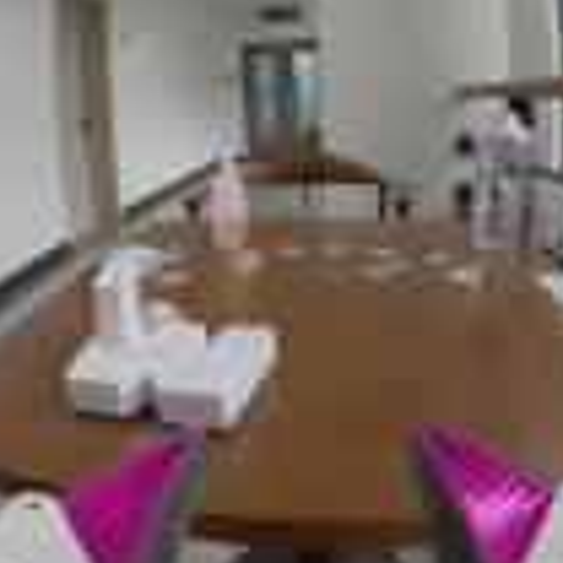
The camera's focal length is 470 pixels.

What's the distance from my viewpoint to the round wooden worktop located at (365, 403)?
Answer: 0.35 metres, roughly.
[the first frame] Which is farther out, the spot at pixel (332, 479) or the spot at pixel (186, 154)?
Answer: My answer is the spot at pixel (186, 154).
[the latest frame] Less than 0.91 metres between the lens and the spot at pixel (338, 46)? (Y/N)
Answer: N
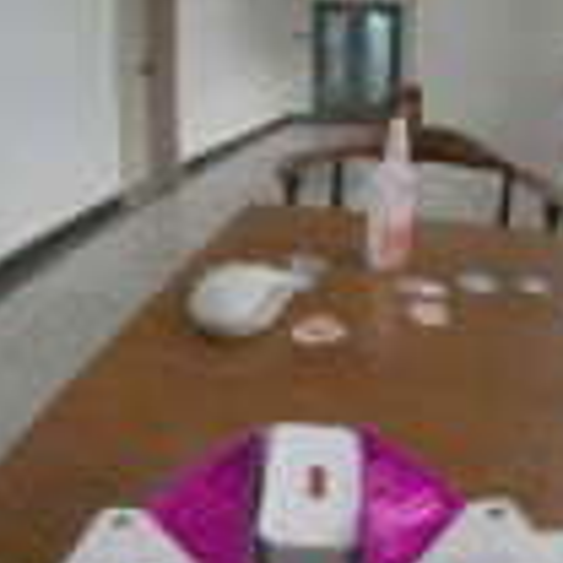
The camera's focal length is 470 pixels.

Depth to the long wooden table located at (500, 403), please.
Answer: 0.29 metres.
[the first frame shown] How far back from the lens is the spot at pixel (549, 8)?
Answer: About 4.90 metres.
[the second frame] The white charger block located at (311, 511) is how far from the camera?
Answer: Depth: 0.12 metres.
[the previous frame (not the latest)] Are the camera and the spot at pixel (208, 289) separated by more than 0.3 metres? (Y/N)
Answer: Y
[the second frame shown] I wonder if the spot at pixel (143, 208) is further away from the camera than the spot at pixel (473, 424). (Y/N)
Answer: Y
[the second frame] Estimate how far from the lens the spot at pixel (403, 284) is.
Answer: The spot at pixel (403, 284) sits about 0.45 metres away.
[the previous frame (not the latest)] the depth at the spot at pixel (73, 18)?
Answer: Maybe 3.26 metres.
